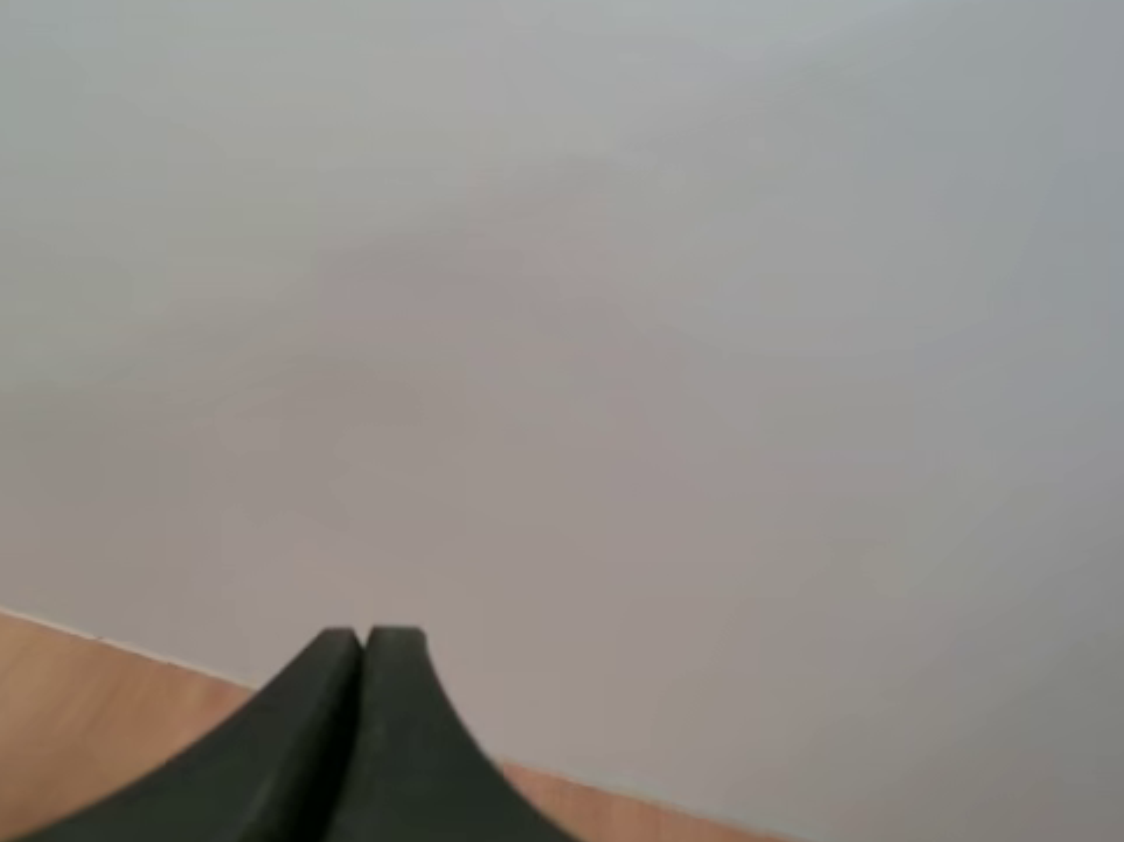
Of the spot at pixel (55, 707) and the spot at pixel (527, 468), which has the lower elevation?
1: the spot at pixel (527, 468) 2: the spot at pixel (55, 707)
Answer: 2
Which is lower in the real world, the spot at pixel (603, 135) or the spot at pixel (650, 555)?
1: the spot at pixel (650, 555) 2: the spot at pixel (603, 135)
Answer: 1
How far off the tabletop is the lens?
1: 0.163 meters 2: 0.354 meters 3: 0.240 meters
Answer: 2
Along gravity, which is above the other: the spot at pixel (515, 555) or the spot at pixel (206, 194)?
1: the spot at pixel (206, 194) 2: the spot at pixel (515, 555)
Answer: 1
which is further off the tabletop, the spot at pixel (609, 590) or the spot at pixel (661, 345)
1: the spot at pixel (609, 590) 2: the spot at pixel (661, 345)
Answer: 2
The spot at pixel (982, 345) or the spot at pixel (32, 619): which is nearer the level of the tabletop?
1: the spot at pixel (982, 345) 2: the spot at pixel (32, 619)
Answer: 2
